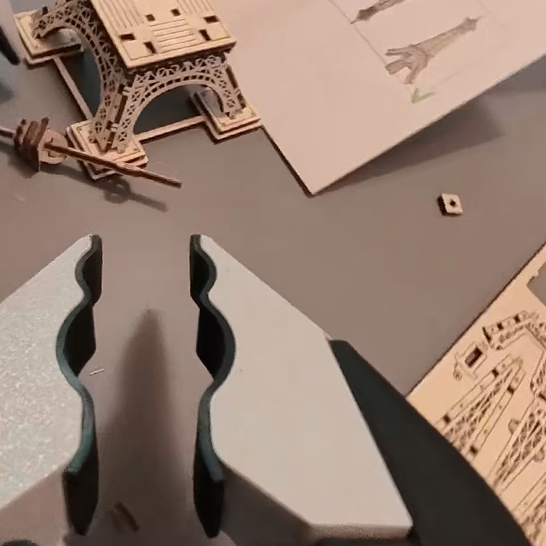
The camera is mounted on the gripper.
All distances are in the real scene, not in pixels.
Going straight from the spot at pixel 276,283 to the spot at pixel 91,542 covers 4 inches.
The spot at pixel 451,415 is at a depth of 8 inches.
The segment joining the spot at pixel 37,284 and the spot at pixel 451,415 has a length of 7 inches.
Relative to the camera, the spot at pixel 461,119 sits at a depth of 11 inches.
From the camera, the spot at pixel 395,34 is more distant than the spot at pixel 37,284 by 6 inches.
